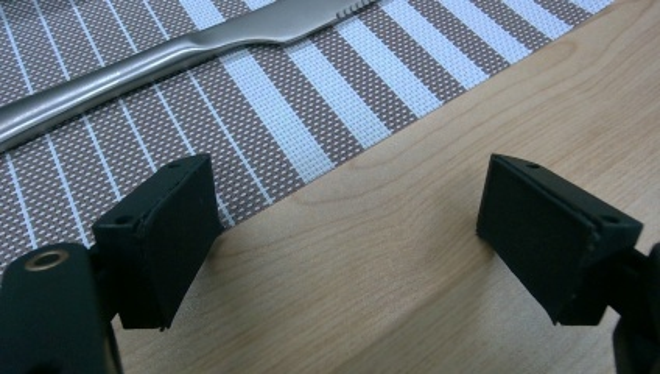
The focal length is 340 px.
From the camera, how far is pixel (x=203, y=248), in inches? 3.3 inches.
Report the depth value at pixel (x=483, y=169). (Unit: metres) 0.110 metres.
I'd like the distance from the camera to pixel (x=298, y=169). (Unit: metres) 0.109 metres.
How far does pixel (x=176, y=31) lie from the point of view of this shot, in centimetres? 13.4 centimetres.
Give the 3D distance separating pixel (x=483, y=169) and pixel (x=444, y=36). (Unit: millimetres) 58 millimetres.
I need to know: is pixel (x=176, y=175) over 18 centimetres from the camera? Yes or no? No.
